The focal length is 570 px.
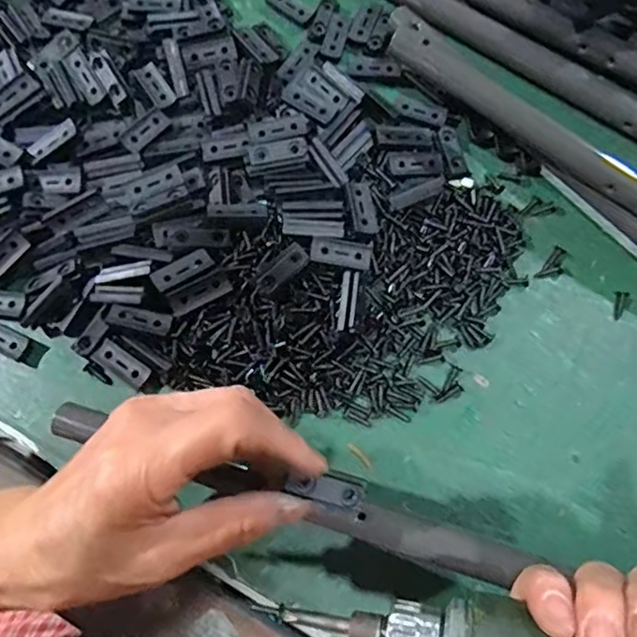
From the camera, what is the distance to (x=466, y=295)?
333mm

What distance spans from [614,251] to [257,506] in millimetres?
263

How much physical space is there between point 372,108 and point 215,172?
0.351ft

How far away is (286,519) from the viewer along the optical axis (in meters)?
0.23

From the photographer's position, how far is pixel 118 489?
195 mm

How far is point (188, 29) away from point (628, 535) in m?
0.39

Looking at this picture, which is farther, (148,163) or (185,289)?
(148,163)

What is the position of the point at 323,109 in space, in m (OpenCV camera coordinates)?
(0.003, -0.129, 0.353)

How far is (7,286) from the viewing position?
1.116 ft

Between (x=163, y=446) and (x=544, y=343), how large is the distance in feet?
0.74

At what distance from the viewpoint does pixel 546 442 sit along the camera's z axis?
1.015 ft

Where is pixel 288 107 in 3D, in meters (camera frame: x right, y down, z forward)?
(-0.019, -0.131, 0.354)

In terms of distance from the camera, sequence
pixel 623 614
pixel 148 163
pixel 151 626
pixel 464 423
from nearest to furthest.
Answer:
1. pixel 623 614
2. pixel 151 626
3. pixel 464 423
4. pixel 148 163

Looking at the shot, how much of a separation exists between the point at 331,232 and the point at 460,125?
0.12 metres

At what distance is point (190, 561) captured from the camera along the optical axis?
217 mm

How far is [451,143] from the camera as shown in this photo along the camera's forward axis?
1.194 feet

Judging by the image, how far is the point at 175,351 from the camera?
31.8 cm

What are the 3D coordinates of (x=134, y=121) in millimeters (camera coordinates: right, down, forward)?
(-116, -125, 362)

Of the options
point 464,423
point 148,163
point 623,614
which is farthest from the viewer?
point 148,163

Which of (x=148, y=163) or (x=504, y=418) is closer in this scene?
(x=504, y=418)

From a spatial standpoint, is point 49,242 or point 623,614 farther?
point 49,242

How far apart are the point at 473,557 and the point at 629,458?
0.384 ft

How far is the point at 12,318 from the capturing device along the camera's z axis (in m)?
0.34
